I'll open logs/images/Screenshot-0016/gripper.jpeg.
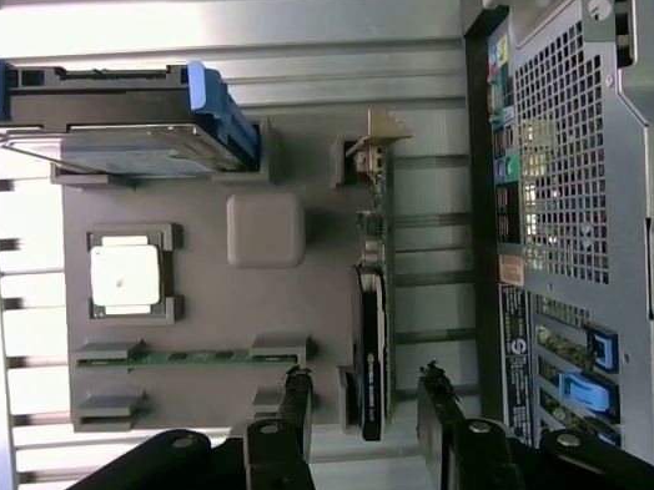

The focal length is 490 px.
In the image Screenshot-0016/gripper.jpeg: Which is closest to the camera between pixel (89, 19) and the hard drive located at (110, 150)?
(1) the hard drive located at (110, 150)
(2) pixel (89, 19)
(1)
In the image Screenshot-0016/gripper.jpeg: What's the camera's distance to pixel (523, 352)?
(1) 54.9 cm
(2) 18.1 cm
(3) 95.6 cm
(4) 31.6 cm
(4)
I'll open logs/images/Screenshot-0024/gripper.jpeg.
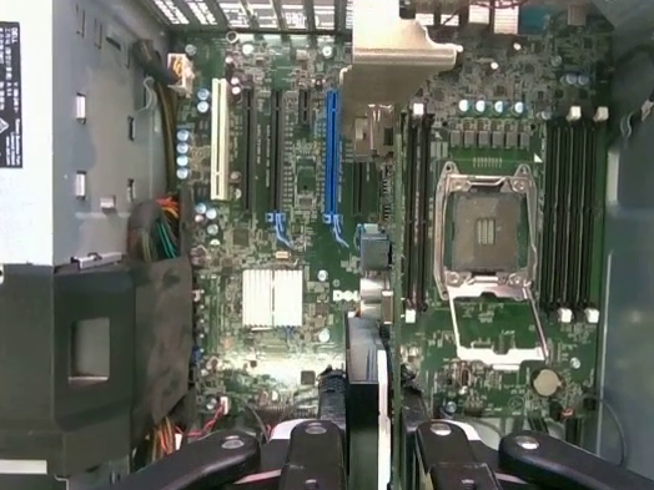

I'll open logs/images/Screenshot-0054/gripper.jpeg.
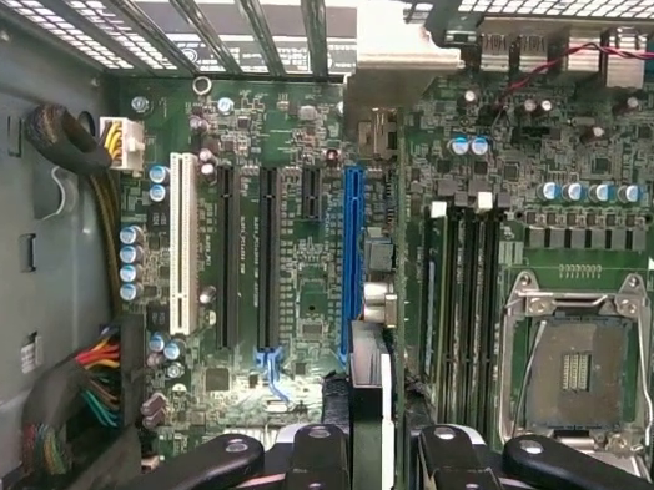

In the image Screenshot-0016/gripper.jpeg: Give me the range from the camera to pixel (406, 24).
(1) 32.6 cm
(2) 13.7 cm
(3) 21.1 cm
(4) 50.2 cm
(1)
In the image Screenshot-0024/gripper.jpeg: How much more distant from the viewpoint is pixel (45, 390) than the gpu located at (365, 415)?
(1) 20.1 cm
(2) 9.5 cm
(2)
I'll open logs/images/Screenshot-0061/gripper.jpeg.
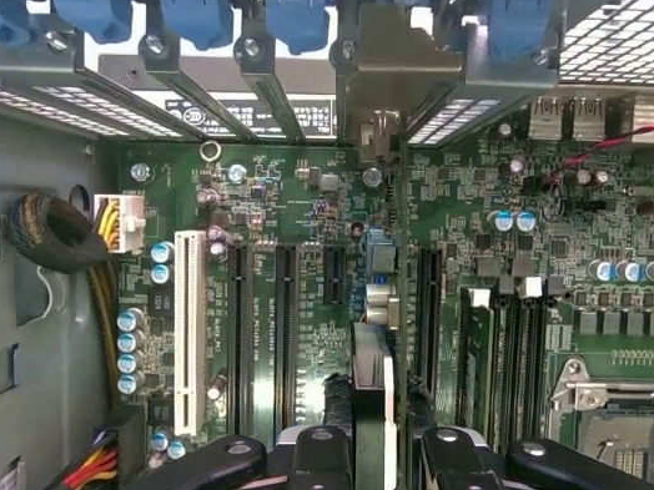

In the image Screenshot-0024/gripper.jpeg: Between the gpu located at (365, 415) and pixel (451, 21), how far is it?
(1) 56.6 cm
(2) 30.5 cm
(2)
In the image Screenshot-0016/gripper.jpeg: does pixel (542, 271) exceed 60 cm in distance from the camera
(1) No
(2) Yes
(1)
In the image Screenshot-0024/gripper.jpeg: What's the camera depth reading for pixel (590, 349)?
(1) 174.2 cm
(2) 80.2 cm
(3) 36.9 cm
(3)
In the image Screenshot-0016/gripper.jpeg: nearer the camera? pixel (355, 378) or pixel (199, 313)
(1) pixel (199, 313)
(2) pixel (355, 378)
(2)
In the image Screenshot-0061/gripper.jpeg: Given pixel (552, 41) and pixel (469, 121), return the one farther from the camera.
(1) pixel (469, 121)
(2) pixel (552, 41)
(1)
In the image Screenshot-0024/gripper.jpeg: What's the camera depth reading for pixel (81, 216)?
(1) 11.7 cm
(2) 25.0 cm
(2)
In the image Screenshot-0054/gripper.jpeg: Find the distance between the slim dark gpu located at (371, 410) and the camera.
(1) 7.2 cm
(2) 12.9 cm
(2)
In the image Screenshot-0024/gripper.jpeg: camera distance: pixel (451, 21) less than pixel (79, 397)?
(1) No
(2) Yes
(1)
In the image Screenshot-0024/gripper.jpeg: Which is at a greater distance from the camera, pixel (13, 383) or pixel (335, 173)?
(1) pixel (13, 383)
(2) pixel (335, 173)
(2)
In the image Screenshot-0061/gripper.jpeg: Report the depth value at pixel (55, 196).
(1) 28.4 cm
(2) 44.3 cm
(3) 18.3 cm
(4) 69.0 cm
(3)
